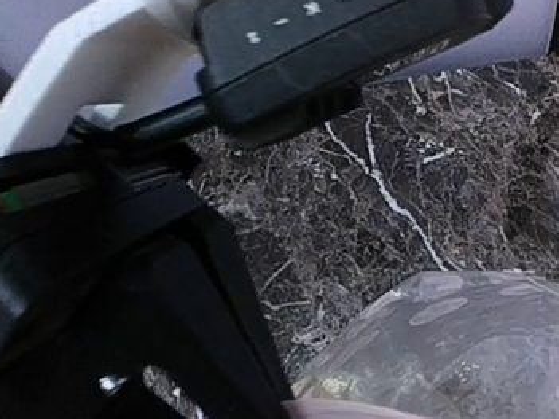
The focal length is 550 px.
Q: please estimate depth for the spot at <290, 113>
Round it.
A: 0.09 m.
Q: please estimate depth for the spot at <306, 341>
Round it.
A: 0.42 m.
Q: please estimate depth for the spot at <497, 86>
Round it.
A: 0.59 m.
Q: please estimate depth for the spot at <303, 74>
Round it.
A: 0.08 m.
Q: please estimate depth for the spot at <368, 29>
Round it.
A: 0.08 m.
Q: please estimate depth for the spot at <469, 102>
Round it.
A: 0.58 m.
